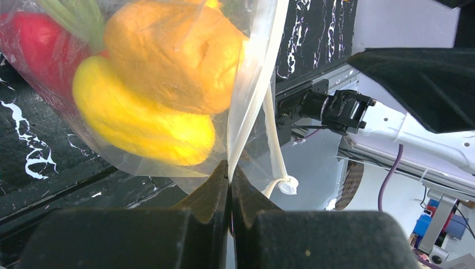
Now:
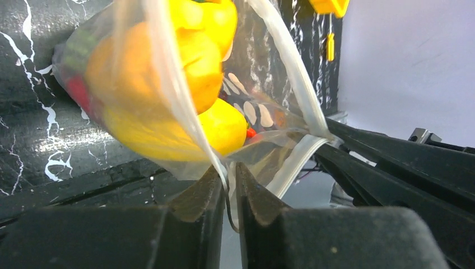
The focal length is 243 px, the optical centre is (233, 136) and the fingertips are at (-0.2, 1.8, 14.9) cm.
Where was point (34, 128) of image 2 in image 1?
[0, 129]
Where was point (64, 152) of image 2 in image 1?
[43, 149]
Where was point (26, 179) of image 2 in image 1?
[6, 182]
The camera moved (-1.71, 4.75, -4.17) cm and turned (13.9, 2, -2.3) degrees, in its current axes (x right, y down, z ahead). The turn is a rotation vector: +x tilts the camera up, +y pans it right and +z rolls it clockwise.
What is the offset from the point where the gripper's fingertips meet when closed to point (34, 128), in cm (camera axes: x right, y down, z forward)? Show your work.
Same point in image 1: (0, 129)
Lens distortion: small
Corrected for the turn = (0, 129) rotated by (-13.9, -2, 2.3) degrees = (-22, 179)
Shift in x = -22 - 34 = -56 px
Pixels from centre = -22 - 233 = -255 px
Depth = (focal length · move right - pixels from centre · move ahead) / shift = (243 · (-1.71) - (-255) · (-4.17)) / (-56) = (-415.53 - 1063.35) / (-56) = -1478.88 / (-56) = 26.4 cm
Right of the camera ≈ -22.0 cm
Down from the camera ≈ -0.9 cm
From the fingertips = (right, down, depth) - fingertips = (-22.0, -0.9, 26.4) - (-0.2, 1.8, 14.9) = (-21.8, -2.7, 11.5) cm
Would closing now pinch that exact spot? no
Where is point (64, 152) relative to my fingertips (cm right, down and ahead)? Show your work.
Same point in image 1: (43, 149)
Lens distortion: small
Corrected for the turn = (43, 149) rotated by (-13.9, -2, 2.3) degrees = (19, 203)
Shift in y = 203 - 152 = 51 px
Pixels from centre = 203 - 136 = 67 px
Depth = (focal length · move down - pixels from centre · move ahead) / shift = (243 · 4.75 - 67 · (-4.17)) / 51 = (1154.25 - (-279.39)) / 51 = 1433.64 / 51 = 28.1 cm
Right of the camera ≈ -19.8 cm
Down from the camera ≈ 1.8 cm
From the fingertips = (right, down, depth) - fingertips = (-19.8, 1.8, 28.1) - (-0.2, 1.8, 14.9) = (-19.6, 0.0, 13.2) cm
Would closing now pinch that exact spot? no
